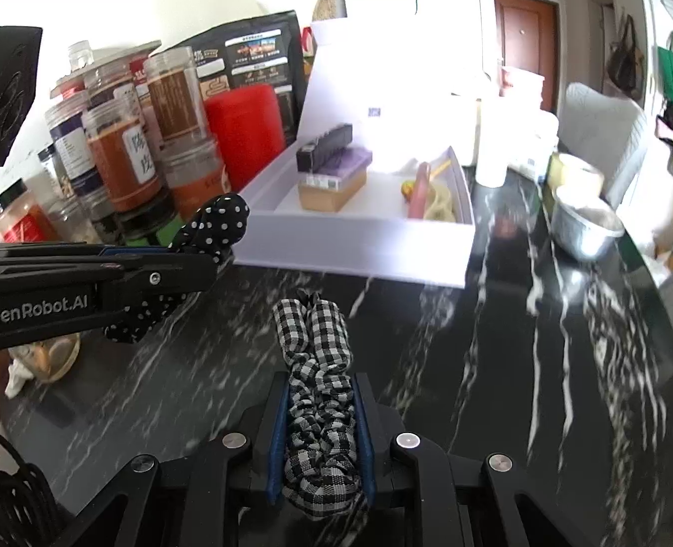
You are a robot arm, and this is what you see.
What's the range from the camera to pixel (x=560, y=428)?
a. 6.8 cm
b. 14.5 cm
b
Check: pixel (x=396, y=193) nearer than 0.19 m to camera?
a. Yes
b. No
b
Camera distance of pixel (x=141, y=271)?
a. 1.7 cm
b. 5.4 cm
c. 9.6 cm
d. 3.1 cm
c
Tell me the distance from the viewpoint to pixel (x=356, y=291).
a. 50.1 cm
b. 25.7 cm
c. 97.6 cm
b
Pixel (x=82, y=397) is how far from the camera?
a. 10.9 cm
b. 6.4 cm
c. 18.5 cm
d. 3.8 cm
c
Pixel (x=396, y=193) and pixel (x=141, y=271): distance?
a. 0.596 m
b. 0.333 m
b
